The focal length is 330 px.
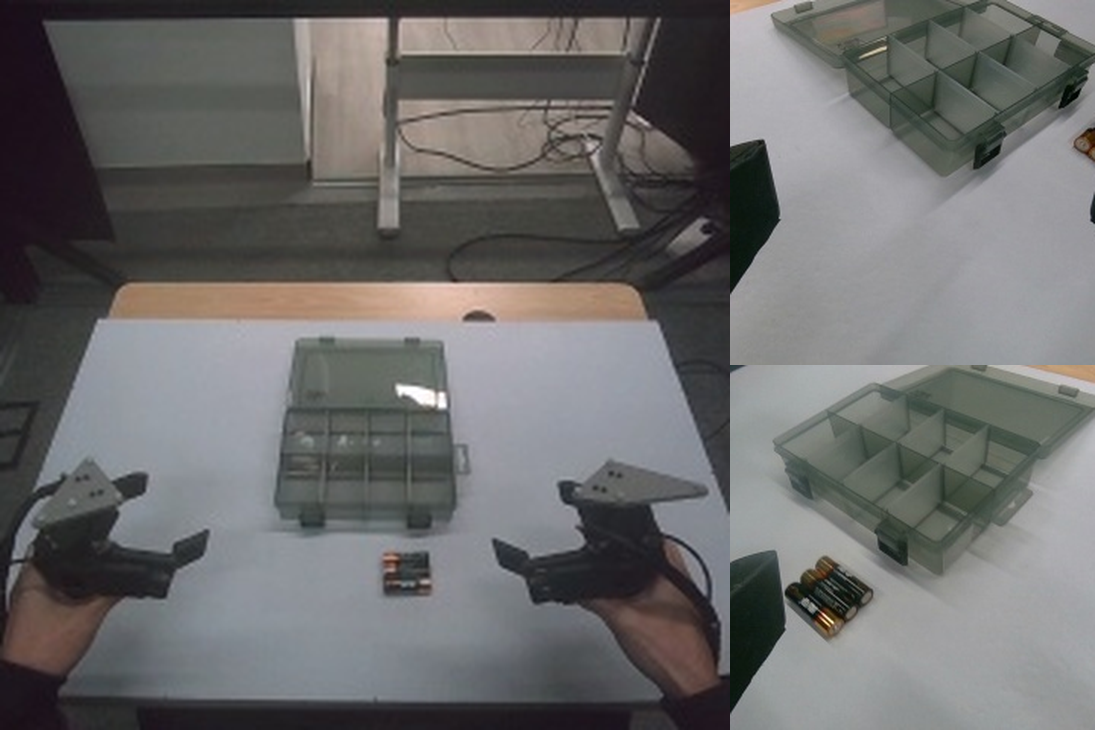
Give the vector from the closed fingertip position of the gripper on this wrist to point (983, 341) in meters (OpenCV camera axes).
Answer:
(0.034, 0.093, 0.075)

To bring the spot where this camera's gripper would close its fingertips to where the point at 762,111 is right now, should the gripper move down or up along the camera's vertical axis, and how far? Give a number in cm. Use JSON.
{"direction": "up", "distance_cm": 5.5}

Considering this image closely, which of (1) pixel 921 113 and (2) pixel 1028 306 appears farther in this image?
(1) pixel 921 113

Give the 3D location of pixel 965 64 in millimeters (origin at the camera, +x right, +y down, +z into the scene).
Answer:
(45, -100, 280)

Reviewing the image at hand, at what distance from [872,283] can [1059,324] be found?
0.112 meters

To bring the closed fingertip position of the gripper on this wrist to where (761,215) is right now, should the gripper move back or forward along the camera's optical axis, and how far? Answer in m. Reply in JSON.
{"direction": "back", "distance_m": 0.024}

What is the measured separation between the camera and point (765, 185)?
85 mm

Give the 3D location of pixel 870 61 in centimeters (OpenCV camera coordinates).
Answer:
(-3.7, -10.8, 29.4)

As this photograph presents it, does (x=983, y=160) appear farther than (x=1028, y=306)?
Yes

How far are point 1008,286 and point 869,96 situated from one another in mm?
180

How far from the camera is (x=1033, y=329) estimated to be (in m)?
0.188

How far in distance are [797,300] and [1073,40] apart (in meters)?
0.323

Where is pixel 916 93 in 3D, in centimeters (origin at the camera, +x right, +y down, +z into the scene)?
(0.3, -7.1, 26.2)

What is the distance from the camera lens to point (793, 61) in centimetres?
32.5

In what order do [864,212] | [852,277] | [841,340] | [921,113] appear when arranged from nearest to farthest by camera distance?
[841,340] < [852,277] < [864,212] < [921,113]

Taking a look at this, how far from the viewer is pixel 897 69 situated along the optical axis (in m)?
0.303

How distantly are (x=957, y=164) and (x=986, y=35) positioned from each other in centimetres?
16.2

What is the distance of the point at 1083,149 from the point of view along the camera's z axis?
27.4cm

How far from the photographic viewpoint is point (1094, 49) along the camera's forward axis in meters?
0.300

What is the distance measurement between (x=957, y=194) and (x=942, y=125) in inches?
2.77

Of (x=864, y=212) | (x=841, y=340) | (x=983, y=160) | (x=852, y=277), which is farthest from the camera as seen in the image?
(x=983, y=160)

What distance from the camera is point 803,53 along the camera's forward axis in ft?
1.095

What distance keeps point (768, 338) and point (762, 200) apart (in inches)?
5.02

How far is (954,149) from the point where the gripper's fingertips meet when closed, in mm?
115

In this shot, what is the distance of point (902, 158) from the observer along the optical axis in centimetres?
25.9

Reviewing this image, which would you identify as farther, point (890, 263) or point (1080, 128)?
point (1080, 128)

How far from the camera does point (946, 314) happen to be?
0.624ft
